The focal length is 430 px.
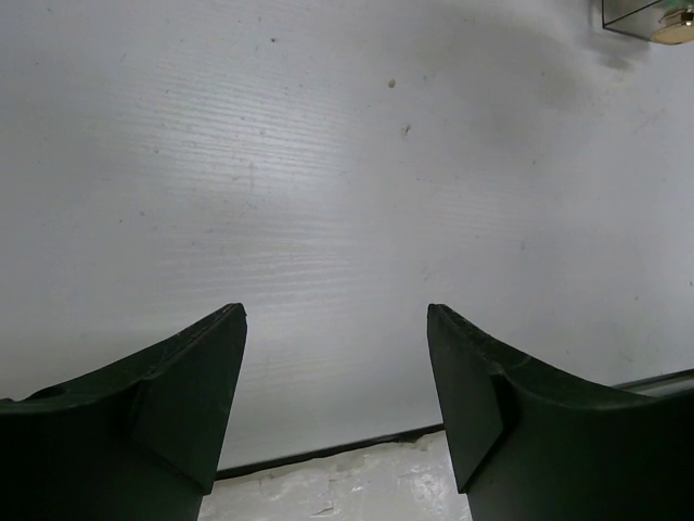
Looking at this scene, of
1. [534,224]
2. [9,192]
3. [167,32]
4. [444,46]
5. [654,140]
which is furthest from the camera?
[654,140]

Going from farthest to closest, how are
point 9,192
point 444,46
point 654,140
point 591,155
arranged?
point 654,140, point 591,155, point 444,46, point 9,192

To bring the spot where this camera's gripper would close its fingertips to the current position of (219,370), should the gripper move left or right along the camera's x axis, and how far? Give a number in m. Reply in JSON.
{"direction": "left", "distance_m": 0.031}

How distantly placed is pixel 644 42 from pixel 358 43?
278mm

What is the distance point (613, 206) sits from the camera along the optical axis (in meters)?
0.34

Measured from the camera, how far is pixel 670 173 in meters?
0.38

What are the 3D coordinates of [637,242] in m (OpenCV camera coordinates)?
(0.246, -0.021, 0.360)

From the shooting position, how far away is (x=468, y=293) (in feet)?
0.91

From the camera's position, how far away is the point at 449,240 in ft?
0.88

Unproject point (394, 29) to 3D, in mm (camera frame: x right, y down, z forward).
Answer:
(25, -136, 242)

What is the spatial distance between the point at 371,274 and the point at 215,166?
0.332 feet

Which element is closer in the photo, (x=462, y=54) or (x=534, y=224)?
(x=462, y=54)

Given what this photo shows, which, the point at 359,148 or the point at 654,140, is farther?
the point at 654,140

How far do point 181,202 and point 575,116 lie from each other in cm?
28.8

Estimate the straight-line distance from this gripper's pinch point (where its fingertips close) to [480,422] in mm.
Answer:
72

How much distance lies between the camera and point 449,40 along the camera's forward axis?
0.26 metres

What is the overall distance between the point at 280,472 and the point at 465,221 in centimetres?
18.4

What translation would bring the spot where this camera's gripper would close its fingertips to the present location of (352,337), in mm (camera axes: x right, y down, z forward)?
(8, 23, 90)

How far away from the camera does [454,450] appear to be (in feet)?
0.36

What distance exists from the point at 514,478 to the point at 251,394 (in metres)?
0.17

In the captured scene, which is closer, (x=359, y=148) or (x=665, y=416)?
(x=665, y=416)

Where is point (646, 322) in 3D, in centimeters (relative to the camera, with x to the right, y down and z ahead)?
(26.4, 5.0, 37.3)

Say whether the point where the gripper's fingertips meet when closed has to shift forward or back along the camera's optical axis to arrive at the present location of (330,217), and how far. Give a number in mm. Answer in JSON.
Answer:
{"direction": "forward", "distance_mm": 80}

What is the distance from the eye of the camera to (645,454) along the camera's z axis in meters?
0.04

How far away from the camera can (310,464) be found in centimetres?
23.1

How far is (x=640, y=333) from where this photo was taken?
37.0cm

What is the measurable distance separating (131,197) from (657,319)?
0.43 meters
